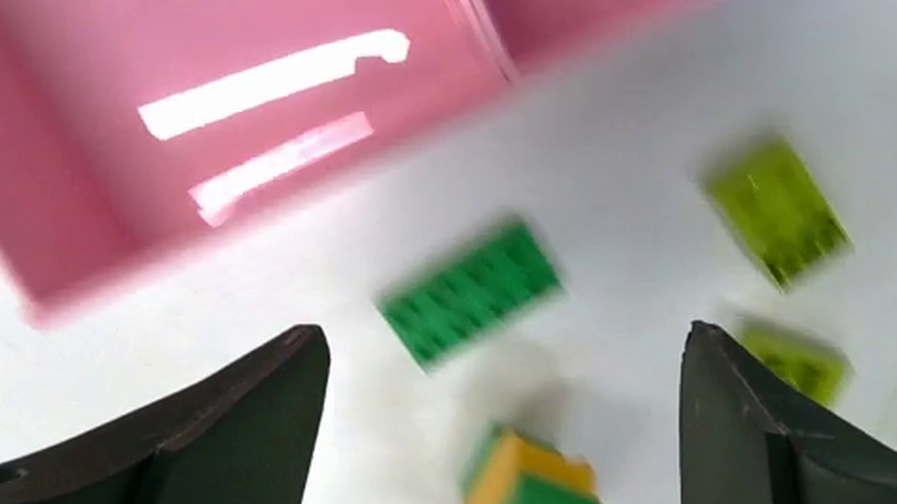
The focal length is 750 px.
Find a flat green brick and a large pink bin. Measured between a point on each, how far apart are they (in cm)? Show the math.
Flat green brick: pixel (469, 294), depth ≈ 28.3 cm
Large pink bin: pixel (255, 10), depth ≈ 25.2 cm
Gap across the image ≈ 12.1 cm
Depth gap = 28.3 - 25.2 = 3.1 cm
Distance = √(gap across the image² + depth gap²) = √(12.1² + 3.1²) = 12.5 cm
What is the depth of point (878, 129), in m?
0.279
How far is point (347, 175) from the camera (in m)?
0.273
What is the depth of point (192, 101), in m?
0.259
